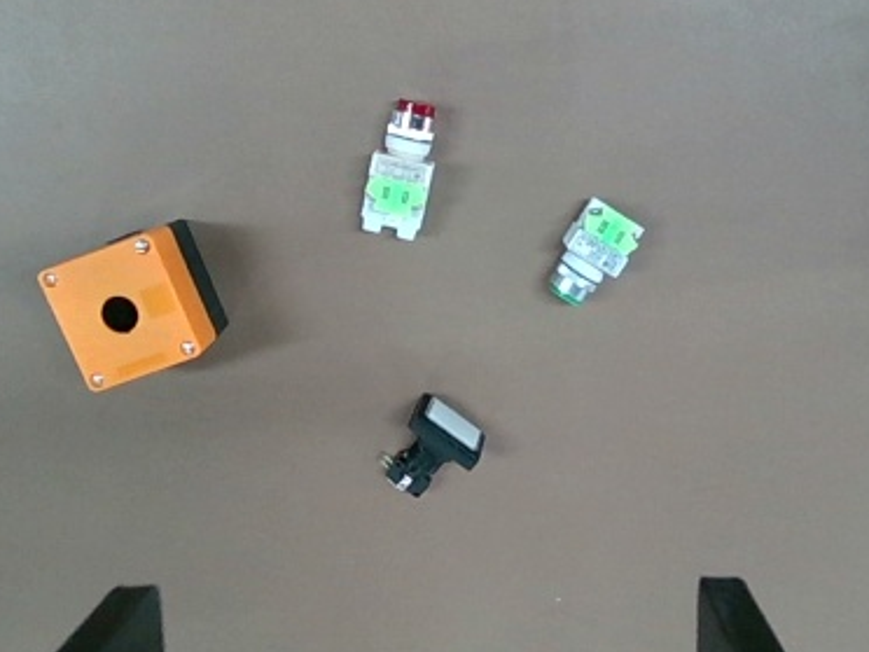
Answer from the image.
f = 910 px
Check whether the width of the orange box is under 6.4 cm. (Y/N) -> N
Guess how far the orange box is from the lens. No need to be exact. -> 52 cm
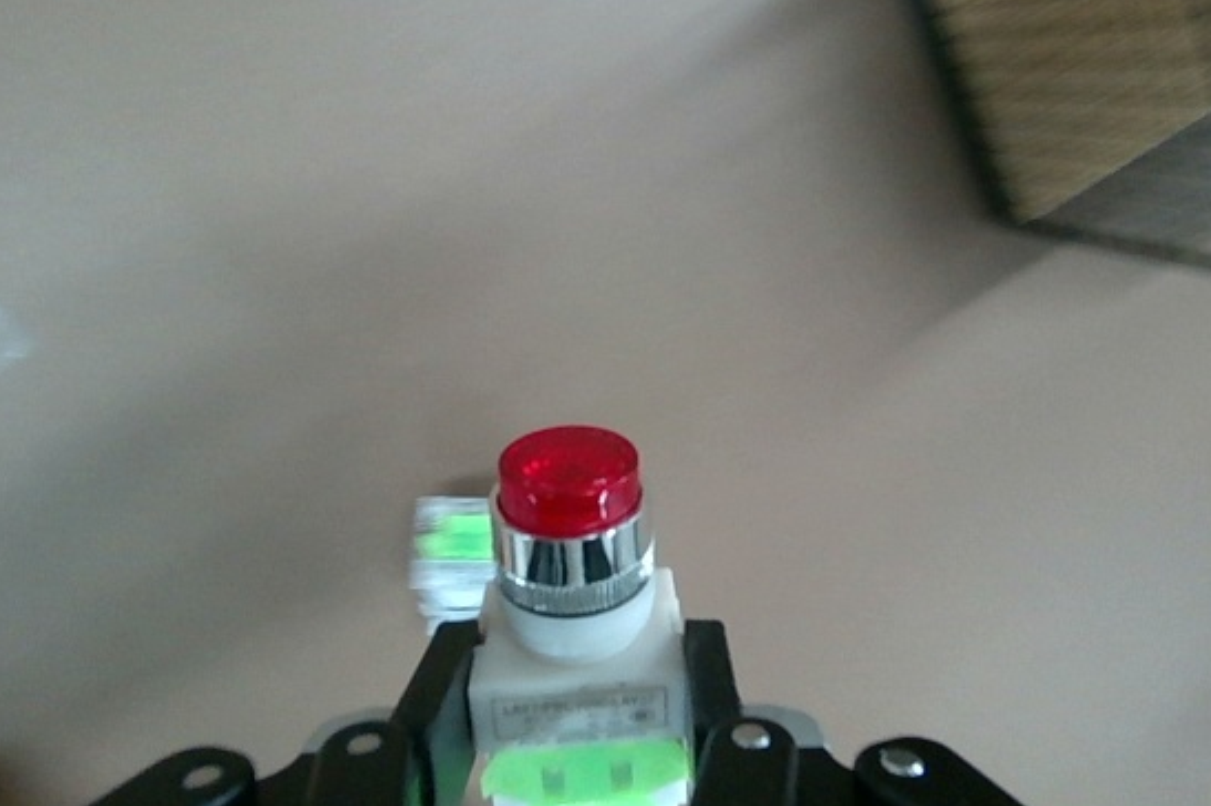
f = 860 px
Guess how far the red button is from the lens. No need to be exact. -> 14 cm
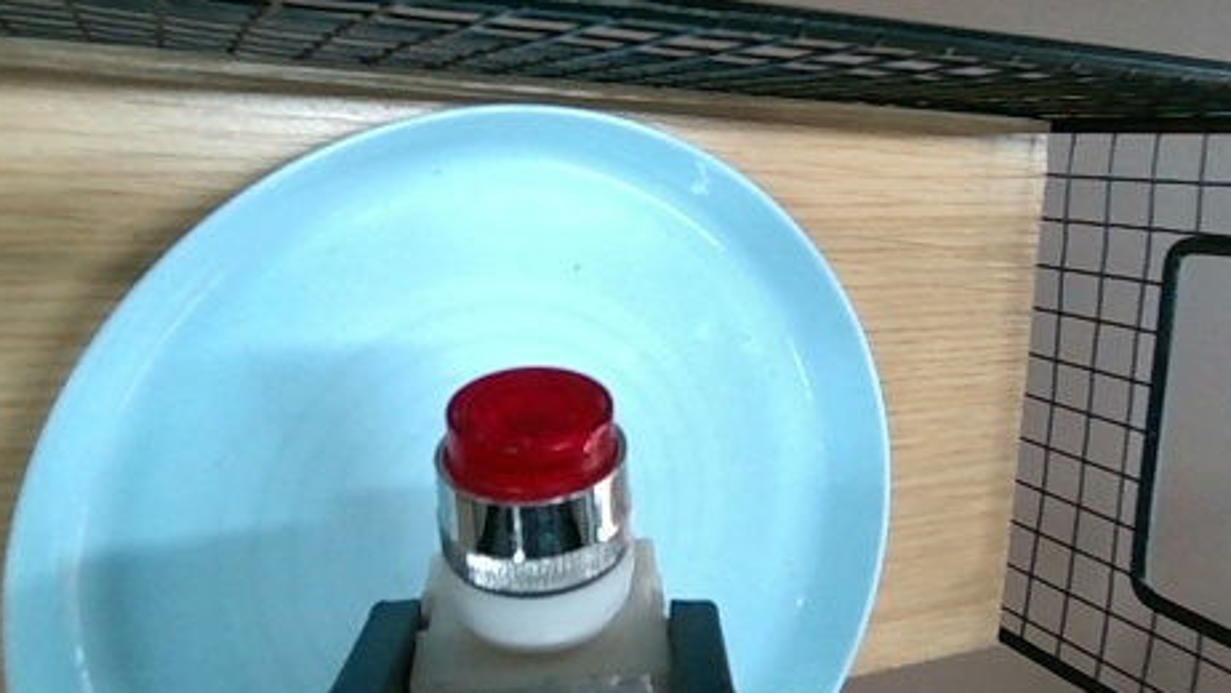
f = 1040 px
Guess how far the plate is from the lens. No need to be exact. -> 20 cm
